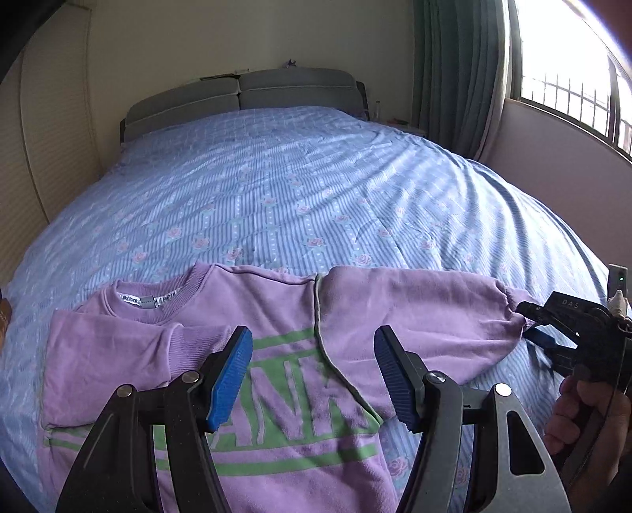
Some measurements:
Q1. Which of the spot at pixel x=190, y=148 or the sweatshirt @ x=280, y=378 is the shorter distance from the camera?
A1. The sweatshirt @ x=280, y=378.

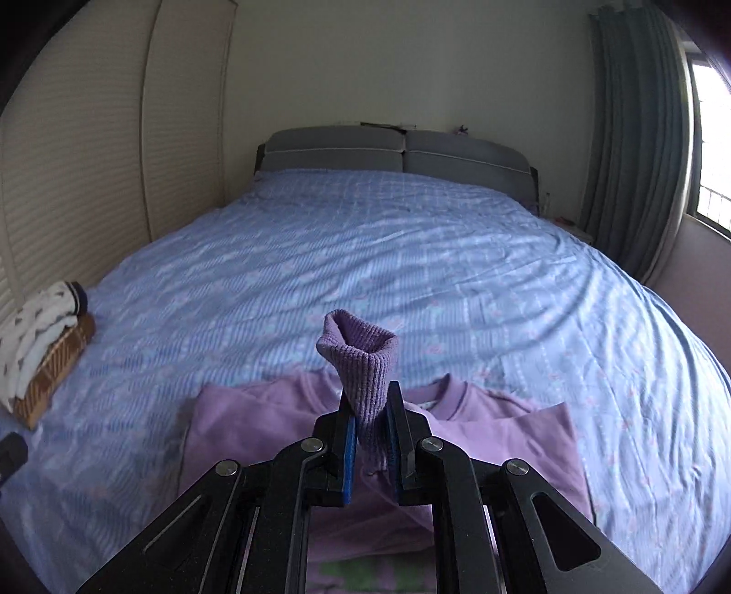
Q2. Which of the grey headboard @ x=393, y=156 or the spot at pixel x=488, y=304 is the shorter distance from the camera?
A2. The spot at pixel x=488, y=304.

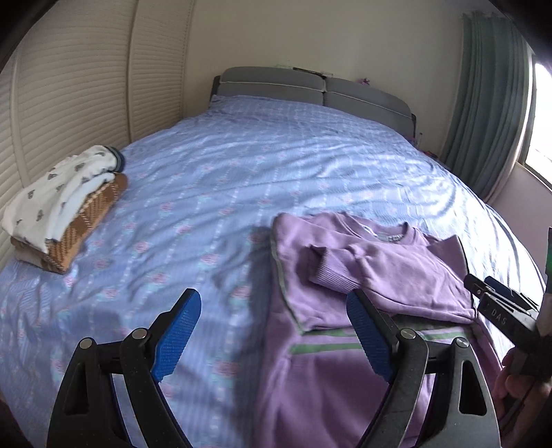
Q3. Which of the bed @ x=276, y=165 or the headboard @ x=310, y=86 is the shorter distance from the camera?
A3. The bed.

